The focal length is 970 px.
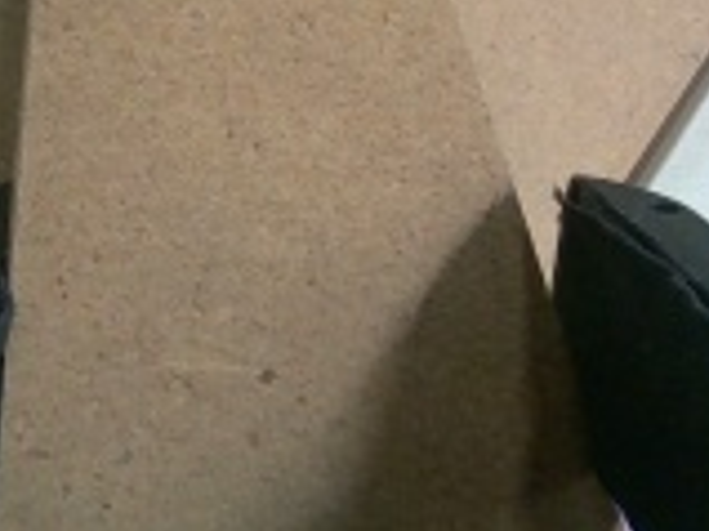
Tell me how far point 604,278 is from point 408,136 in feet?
0.087

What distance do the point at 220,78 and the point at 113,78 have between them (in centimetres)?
1.1

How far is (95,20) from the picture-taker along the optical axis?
0.329 ft

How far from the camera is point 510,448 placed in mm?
92

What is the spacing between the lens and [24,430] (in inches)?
3.05

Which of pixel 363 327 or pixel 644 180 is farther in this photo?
pixel 644 180

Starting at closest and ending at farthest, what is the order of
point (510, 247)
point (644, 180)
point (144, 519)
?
point (144, 519) → point (510, 247) → point (644, 180)

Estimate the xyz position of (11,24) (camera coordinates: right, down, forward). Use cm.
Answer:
(-4.4, -3.1, 11.7)

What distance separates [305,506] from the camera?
0.083 metres

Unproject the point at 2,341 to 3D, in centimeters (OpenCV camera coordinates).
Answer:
(-3.0, 0.6, 7.9)

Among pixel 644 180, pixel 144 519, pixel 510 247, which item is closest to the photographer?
pixel 144 519

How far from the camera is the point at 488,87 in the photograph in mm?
169

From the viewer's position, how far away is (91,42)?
0.098 meters

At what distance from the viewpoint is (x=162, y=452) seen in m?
0.081

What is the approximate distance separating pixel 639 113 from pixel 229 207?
114mm

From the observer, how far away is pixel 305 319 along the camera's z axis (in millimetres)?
91

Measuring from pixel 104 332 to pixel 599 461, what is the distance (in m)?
0.047

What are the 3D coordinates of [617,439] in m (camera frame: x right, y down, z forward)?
(0.023, 0.015, 0.091)

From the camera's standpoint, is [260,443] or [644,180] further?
[644,180]

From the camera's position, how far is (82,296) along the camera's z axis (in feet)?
0.277

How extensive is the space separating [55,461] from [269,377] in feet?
0.066

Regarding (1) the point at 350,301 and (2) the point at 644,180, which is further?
(2) the point at 644,180

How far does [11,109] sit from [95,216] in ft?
0.112
